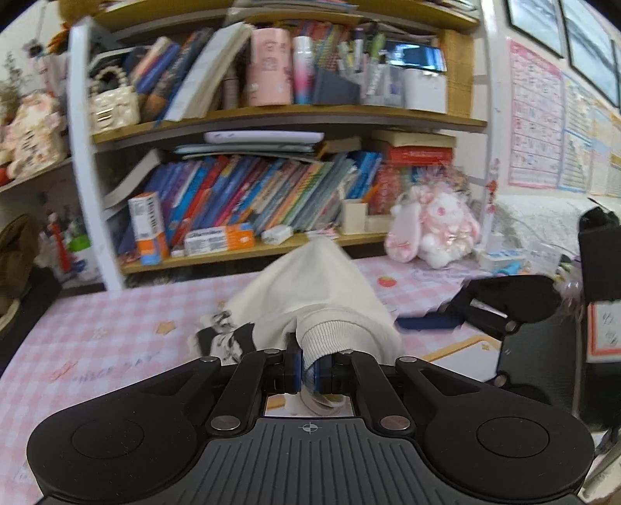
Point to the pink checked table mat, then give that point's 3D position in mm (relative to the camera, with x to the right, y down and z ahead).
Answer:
(117, 333), at (-331, 112, 404)

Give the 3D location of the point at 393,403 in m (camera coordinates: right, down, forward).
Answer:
(0.021, 0.035, 0.067)

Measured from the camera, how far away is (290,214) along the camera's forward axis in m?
0.656

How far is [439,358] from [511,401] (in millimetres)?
327

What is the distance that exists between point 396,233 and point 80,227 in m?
0.807

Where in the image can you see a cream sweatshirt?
[318, 294]

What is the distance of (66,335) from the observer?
0.384 metres

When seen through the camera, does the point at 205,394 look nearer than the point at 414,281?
Yes

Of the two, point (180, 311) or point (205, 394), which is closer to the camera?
point (205, 394)

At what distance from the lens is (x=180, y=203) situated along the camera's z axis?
22.87 inches

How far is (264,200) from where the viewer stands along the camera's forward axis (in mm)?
637

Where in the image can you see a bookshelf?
(272,117)

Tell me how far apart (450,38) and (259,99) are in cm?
52.1

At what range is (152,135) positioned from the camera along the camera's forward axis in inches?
21.17

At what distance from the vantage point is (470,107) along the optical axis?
1.971ft

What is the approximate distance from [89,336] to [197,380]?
1.582 feet

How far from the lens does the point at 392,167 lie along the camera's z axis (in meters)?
0.658

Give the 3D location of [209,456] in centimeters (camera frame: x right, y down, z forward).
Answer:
(-2.1, 3.9, 4.7)

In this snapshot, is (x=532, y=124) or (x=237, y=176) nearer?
(x=237, y=176)

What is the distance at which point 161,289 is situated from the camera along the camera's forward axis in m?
0.536
